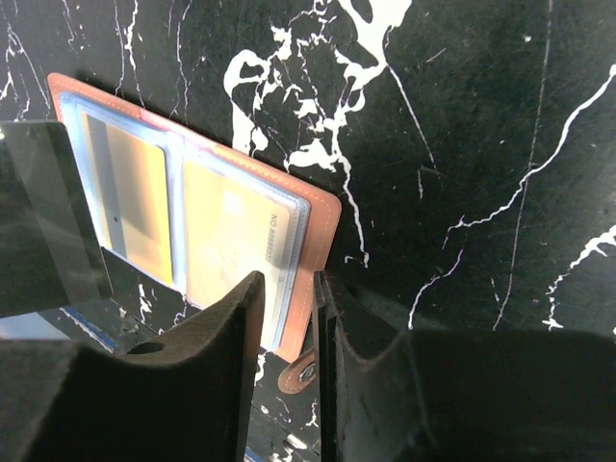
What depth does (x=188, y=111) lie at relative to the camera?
0.157 meters

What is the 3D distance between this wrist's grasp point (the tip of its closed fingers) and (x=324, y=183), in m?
0.039

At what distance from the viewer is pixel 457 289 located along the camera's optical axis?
0.134 meters

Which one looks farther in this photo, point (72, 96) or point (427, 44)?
point (72, 96)

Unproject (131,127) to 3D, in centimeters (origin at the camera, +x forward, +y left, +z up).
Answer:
(16.7, 7.9, 4.8)

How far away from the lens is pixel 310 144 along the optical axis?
135 mm

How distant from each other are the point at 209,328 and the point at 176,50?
0.371 feet

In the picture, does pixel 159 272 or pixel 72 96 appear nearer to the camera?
pixel 72 96

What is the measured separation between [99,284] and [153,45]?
105mm

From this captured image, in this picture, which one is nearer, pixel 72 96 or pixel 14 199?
pixel 14 199

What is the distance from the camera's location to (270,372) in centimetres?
22.3

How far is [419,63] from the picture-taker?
0.345ft

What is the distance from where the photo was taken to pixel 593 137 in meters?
0.093

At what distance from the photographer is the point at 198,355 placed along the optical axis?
6.4 centimetres

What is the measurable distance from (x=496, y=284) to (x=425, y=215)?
0.033 m

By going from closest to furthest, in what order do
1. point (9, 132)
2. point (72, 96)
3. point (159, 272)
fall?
1. point (9, 132)
2. point (72, 96)
3. point (159, 272)

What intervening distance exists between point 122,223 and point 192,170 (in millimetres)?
73

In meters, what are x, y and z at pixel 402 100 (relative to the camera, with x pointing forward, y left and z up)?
(0.112, -0.028, 0.040)

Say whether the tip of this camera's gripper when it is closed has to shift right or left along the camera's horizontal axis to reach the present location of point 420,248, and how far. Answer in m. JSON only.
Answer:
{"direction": "right", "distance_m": 0.047}

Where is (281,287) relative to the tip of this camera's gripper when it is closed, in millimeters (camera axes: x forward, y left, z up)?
(20, 4, -7)

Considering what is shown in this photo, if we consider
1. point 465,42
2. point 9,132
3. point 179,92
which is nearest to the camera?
point 465,42

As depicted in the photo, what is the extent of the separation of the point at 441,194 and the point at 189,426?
97mm

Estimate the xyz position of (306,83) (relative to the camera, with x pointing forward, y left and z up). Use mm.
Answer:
(125, 1, 50)

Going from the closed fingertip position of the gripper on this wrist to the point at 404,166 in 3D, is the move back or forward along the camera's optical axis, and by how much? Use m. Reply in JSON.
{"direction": "back", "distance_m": 0.027}

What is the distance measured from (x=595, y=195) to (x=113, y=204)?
20.8 centimetres

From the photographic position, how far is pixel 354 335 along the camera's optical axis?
0.266 feet

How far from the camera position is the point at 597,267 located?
0.107 m
